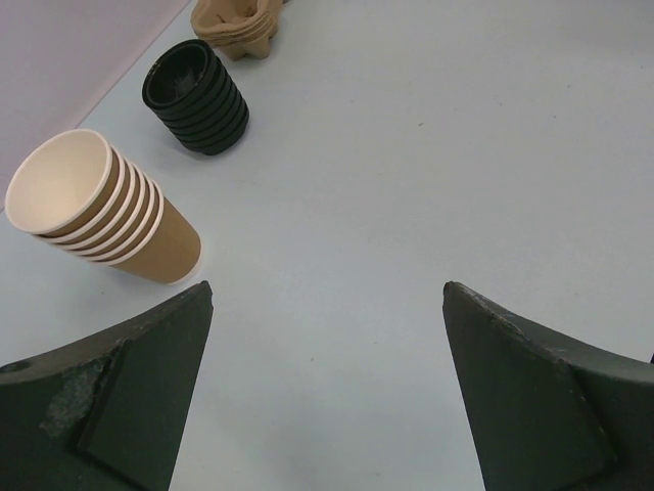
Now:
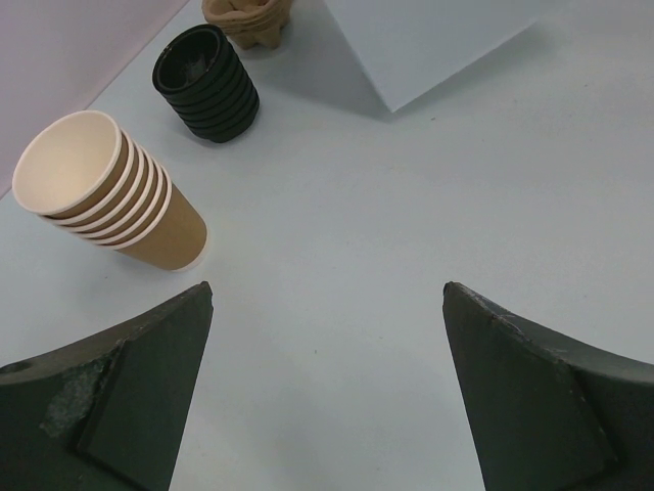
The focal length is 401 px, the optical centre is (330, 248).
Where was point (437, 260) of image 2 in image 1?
[431, 263]
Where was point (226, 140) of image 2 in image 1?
[217, 152]
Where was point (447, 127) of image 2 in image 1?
[435, 131]
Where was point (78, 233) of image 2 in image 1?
[71, 251]
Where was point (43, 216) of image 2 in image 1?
[36, 235]
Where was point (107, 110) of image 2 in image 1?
[98, 127]
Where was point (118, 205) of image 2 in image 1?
[110, 221]
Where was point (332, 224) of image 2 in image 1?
[325, 232]
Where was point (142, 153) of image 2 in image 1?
[133, 169]
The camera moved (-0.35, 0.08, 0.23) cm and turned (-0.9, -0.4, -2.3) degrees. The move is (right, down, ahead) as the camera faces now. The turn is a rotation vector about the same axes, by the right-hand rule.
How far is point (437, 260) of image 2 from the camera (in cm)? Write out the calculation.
Same point in image 1: (431, 263)
Lens distortion: small
Corrected for the turn = (431, 263) rotated by (0.9, 0.4, 2.3) degrees = (433, 261)
Parallax in x = 433 - 437 = -4 px, too small to triangulate
Depth ~ 34.4 cm
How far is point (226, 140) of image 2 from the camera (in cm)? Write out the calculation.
Same point in image 1: (217, 152)
Lens distortion: small
Corrected for the turn = (217, 152) rotated by (0.9, 0.4, 2.3) degrees = (224, 141)
Parallax in x = 224 - 226 = -2 px, too small to triangulate
Depth ~ 45.8 cm
